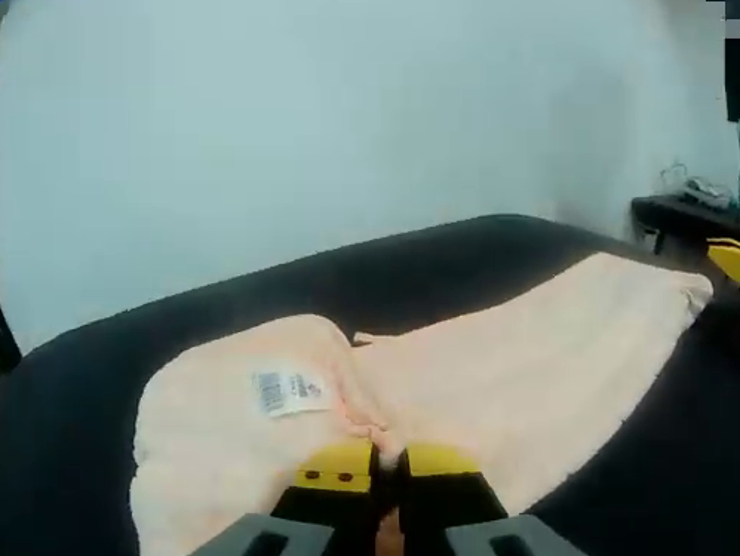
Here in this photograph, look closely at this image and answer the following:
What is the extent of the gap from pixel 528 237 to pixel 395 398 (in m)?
0.40

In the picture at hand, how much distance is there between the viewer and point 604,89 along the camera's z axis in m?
0.63

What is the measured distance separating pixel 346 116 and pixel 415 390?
0.48 m

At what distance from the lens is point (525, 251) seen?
0.41 metres

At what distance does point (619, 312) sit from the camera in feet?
0.67

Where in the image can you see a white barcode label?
(288, 389)

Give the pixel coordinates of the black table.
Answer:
[77,389]

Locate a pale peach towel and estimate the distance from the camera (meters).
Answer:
[507,374], 0.177 meters

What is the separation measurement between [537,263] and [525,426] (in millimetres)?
278

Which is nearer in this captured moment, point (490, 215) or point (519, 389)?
point (519, 389)

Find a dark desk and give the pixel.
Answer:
[693, 215]

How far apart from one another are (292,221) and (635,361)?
0.52 metres

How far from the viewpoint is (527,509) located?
0.09 metres

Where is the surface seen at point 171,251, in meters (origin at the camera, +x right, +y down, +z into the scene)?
(-0.345, -0.052, 0.465)

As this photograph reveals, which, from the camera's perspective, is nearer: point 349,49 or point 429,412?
point 429,412

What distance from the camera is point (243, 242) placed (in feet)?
1.68

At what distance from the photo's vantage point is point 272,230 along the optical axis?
523 millimetres

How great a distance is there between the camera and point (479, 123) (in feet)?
1.90

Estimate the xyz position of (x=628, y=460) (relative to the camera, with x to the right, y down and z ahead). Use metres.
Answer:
(0.127, 0.089, 0.096)

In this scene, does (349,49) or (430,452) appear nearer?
(430,452)

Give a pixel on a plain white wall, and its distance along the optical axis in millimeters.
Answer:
[359, 92], 487 millimeters

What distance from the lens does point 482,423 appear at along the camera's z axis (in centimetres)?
14.5
